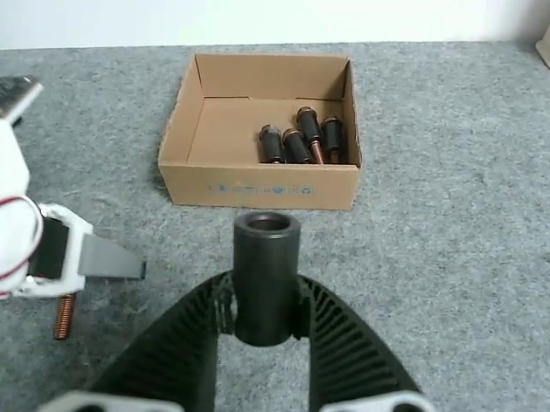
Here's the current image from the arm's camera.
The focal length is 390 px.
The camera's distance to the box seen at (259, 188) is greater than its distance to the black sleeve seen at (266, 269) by 0.214 m.
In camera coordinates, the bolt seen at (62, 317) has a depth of 0.271 m.
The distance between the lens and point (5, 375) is 0.256 m.
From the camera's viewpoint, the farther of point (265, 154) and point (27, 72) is point (27, 72).
